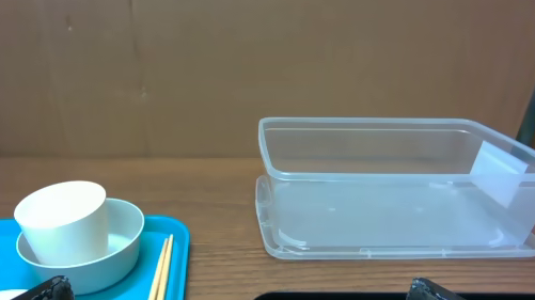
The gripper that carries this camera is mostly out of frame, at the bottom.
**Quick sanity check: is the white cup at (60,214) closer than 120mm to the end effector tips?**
No

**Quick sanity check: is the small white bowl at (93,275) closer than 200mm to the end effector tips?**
No

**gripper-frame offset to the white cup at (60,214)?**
Left: 163mm, then down: 97mm, then forward: 195mm

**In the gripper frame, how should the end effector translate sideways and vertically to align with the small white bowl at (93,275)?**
Left: 136mm, then down: 153mm

